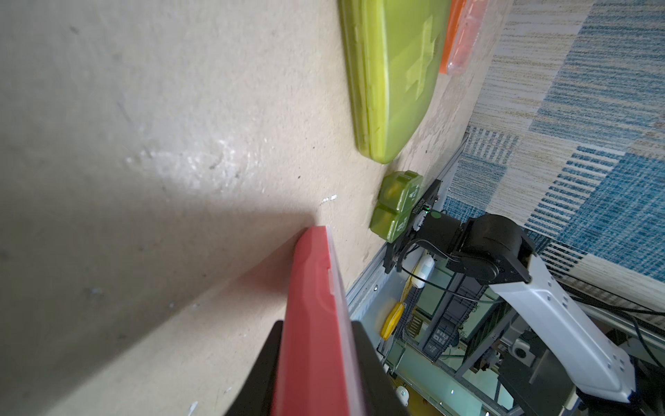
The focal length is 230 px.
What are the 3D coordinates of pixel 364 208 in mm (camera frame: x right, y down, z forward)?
(36, 5, 197)

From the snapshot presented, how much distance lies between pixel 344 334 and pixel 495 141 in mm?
639

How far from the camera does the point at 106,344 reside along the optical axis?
67 mm

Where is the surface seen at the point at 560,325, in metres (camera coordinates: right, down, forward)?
(0.322, 0.156, 0.312)

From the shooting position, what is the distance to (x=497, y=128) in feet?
1.739

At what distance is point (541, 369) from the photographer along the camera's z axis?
1.982 ft

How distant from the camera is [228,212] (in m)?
0.082

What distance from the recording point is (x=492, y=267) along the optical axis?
0.307 metres

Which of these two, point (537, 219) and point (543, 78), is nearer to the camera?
point (543, 78)

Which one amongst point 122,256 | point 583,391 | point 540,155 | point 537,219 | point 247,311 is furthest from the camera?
point 537,219

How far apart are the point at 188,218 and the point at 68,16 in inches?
1.84

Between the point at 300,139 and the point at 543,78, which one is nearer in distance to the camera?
the point at 300,139

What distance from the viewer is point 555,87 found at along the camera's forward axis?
444mm

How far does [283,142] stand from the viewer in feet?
0.299

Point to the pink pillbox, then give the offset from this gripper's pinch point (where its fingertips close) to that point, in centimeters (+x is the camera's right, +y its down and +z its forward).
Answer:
(316,288), offset (-0.2, -1.7, 0.0)

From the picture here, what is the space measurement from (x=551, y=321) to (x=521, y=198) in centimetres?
33.8

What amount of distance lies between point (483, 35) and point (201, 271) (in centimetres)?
41.0

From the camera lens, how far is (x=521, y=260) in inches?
12.62
